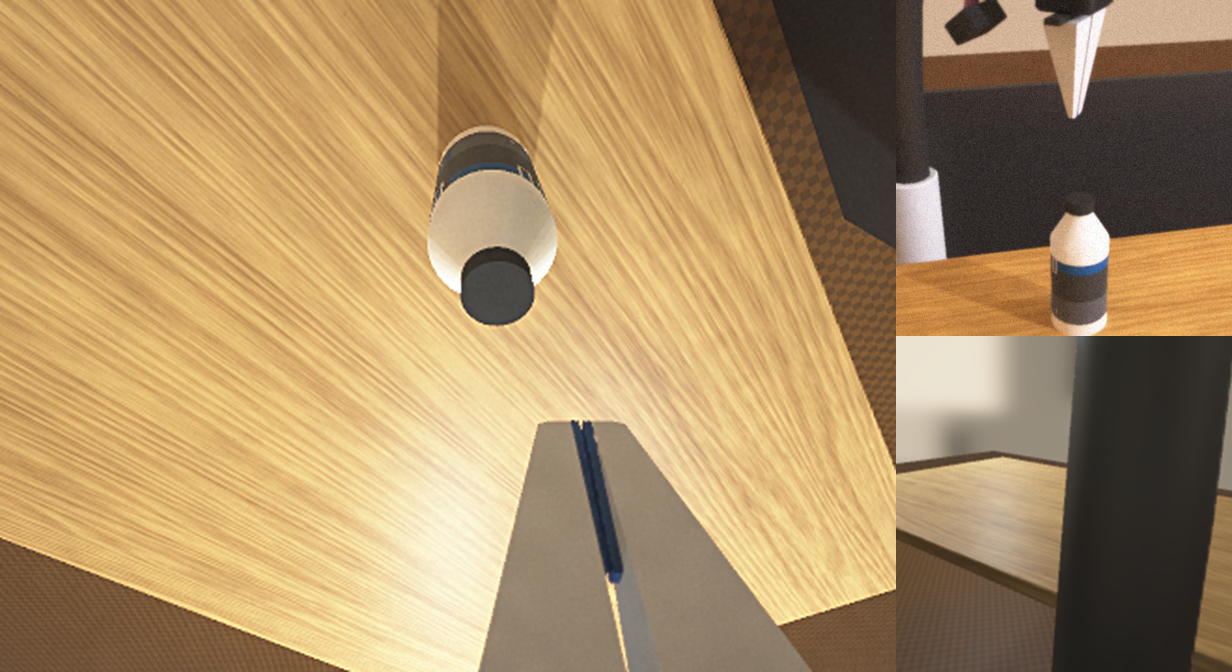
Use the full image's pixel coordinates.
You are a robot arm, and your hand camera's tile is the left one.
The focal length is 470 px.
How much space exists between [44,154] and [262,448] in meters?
0.28

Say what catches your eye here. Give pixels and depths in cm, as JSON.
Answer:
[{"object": "bottle", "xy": [489, 224], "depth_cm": 19.8}]

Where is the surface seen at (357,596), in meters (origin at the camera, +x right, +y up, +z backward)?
(-0.119, -0.348, -0.645)

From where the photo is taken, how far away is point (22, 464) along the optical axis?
496 mm

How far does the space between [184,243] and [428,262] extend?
6.73 inches

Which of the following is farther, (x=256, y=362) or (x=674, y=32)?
(x=256, y=362)

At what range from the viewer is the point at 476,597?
646mm

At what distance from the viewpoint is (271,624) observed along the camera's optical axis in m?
0.69

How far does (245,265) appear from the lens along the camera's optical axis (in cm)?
35.8

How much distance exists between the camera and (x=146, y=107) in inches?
11.74

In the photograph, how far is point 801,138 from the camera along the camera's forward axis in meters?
0.99

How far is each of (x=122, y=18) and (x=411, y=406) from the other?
0.32m

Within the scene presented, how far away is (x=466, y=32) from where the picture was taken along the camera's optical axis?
0.27m

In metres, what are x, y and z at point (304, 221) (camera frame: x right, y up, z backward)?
(-0.097, 0.079, -0.336)

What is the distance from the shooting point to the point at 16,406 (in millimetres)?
449

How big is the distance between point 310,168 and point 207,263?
0.363 ft
